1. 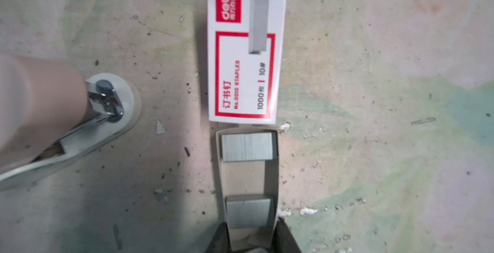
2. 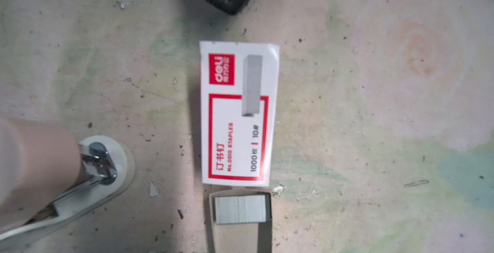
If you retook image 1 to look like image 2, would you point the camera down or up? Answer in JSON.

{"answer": "up"}

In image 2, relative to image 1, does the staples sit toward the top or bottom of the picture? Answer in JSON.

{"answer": "bottom"}

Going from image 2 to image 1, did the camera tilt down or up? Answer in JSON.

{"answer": "down"}

